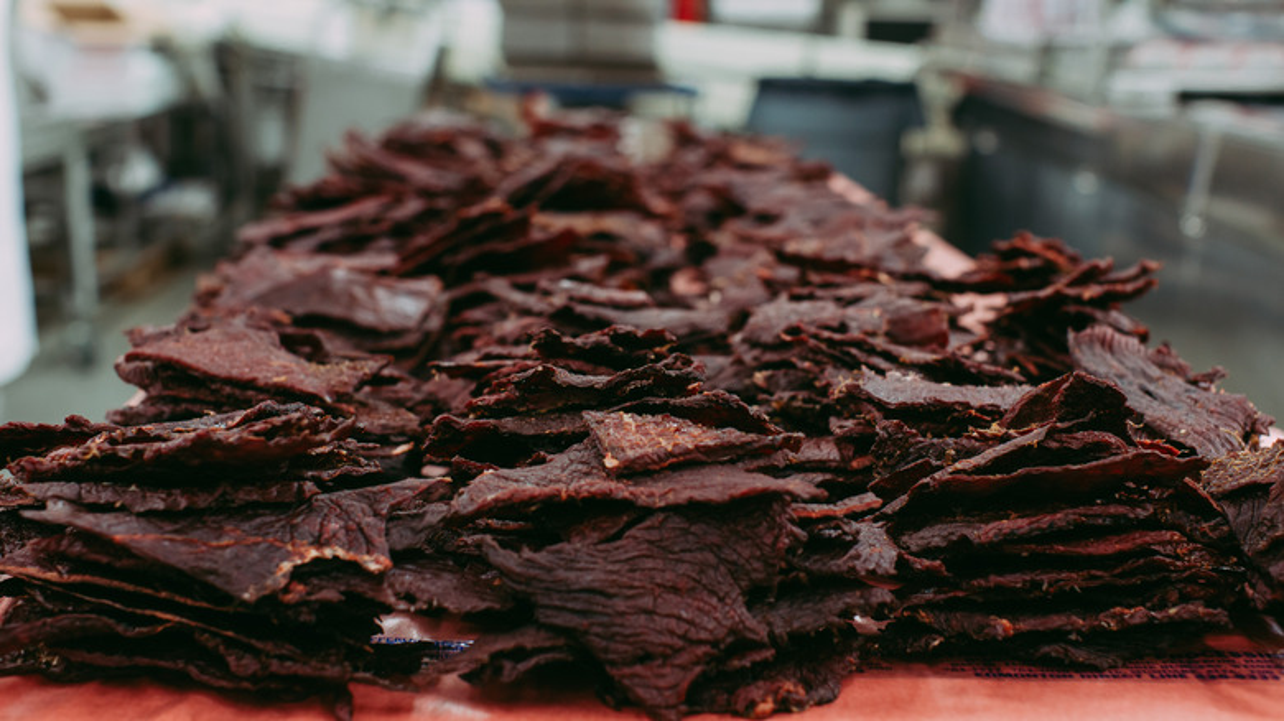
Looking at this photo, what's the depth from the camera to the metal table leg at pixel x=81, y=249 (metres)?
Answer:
About 4.24m.
